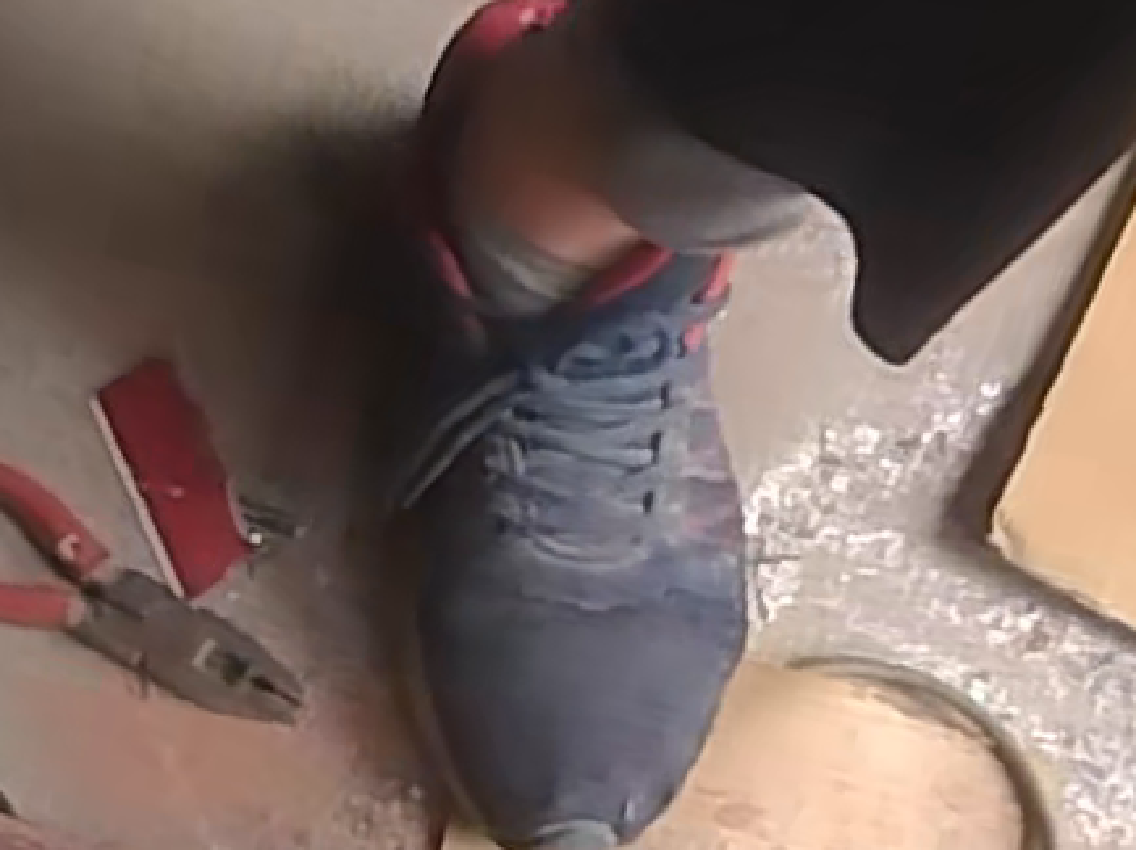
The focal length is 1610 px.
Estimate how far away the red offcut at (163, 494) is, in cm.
56.4
